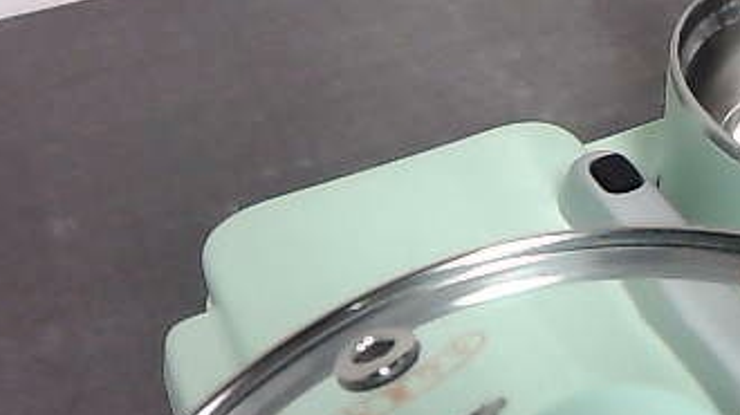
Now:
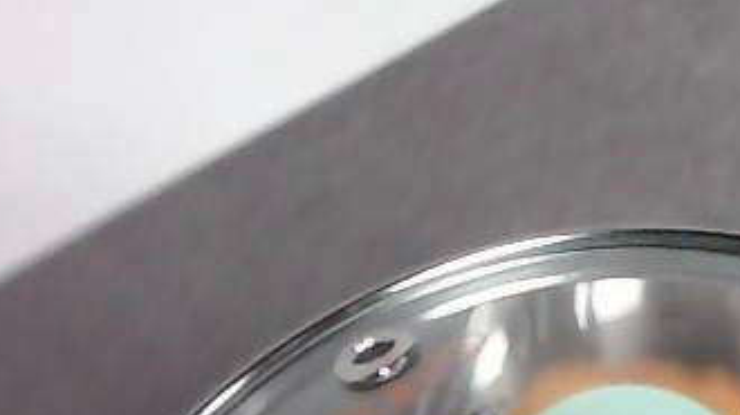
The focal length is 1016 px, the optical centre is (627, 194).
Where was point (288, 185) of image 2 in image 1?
out of view
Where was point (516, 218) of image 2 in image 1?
hidden
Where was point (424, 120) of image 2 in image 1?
out of view
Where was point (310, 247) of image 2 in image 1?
out of view
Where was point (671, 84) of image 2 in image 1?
out of view
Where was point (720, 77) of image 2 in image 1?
out of view
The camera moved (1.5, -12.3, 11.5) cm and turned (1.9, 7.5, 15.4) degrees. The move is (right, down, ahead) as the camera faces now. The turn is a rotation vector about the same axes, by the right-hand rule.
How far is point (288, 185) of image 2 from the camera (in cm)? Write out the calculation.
Same point in image 1: out of view, so can't triangulate
Estimated depth ~ 61.6 cm
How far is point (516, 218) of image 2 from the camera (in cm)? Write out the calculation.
Same point in image 1: hidden, so can't triangulate
Estimated depth ~ 58.7 cm
